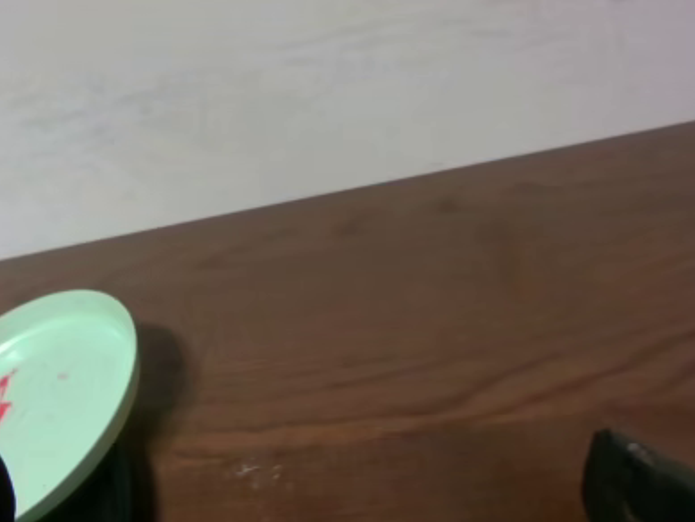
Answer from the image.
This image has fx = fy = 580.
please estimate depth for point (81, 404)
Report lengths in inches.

That's 13.3 inches.

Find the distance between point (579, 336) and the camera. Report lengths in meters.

Looks like 0.368 meters.

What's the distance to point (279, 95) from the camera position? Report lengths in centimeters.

I'd estimate 56.7 centimeters.

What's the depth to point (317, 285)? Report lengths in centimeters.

About 46.6 centimeters.

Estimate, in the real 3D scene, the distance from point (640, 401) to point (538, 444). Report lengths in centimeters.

Estimated: 6.1 centimeters.

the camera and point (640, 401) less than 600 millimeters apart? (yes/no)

Yes.

